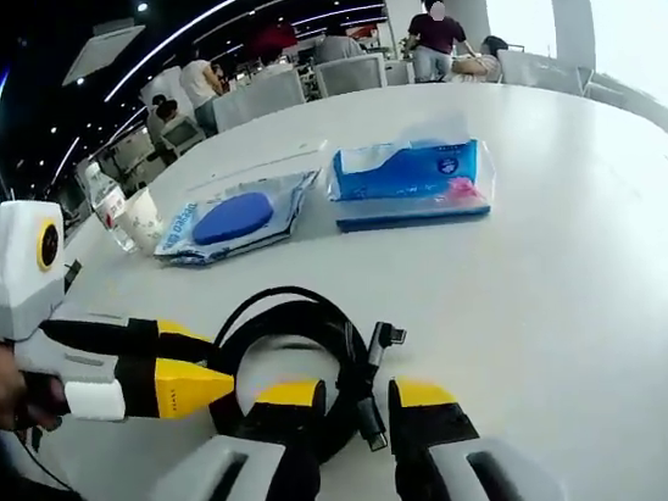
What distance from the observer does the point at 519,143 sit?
29.2 centimetres

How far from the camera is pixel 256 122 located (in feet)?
2.818

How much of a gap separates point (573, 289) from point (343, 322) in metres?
0.168

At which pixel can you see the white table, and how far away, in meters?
[573,285], 0.126 meters

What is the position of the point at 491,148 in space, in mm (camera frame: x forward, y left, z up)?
(292, -216, 147)

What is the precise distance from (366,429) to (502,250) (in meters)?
0.159

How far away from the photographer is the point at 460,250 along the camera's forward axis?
0.180 meters

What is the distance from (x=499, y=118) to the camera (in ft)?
1.247

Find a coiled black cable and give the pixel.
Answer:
(293, 310)

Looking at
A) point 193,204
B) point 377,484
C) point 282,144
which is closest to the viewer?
point 377,484

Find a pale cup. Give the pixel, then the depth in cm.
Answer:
(140,218), 30.3 cm

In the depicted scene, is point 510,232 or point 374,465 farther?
point 510,232

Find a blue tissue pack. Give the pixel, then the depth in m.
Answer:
[415,176], 0.210 m

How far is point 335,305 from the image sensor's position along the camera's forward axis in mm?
175

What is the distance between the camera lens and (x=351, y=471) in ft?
0.311

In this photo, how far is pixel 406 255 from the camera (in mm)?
191

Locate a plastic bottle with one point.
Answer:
(104, 200)

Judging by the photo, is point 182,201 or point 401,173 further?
point 182,201

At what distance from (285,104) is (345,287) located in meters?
1.172

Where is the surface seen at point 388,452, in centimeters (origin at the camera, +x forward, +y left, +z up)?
(9.8, -2.6, -10.1)

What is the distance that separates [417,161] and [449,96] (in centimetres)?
53.9

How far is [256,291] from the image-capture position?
0.205m
